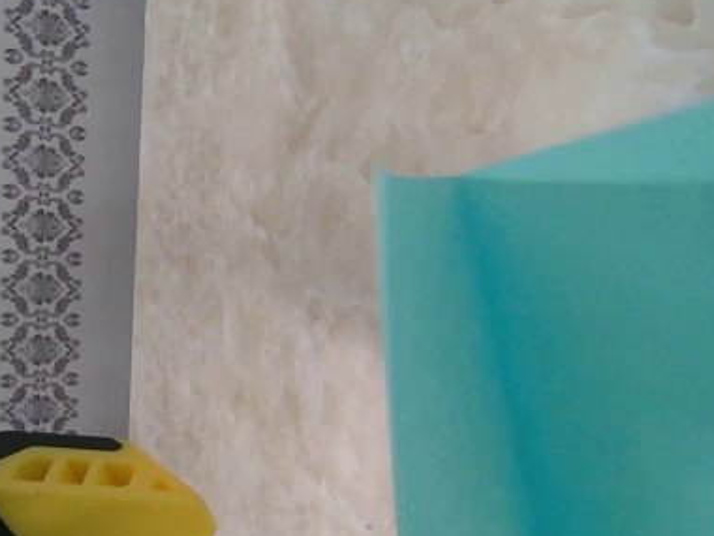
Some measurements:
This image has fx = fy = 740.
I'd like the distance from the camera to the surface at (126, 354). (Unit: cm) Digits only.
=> 72.8
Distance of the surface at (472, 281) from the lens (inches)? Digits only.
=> 10.1
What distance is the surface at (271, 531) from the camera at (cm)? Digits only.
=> 40.5
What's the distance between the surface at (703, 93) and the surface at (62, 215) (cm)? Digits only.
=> 62.9
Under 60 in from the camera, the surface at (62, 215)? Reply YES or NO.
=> YES
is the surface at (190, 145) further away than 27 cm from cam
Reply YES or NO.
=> YES
